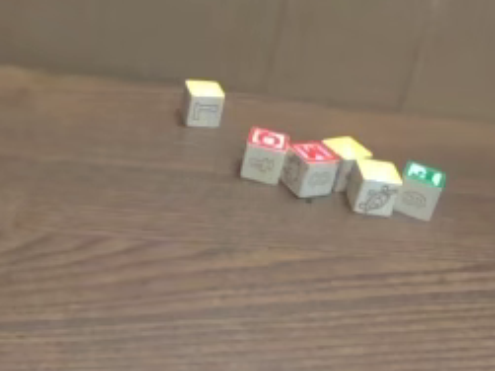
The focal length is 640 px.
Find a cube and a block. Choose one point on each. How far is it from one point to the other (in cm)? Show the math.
Cube: at (423, 176), depth ≈ 47.5 cm
Block: at (269, 143), depth ≈ 47.4 cm
Difference in the image plane ≈ 11.7 cm
Depth difference = 47.5 - 47.4 = 0.1 cm
Straight-line distance = sqrt(difference in the image plane^2 + depth difference^2) = sqrt(11.7^2 + 0.1^2) = 11.7 cm
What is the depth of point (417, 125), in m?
0.638
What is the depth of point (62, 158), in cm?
46.7
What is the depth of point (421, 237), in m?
0.459
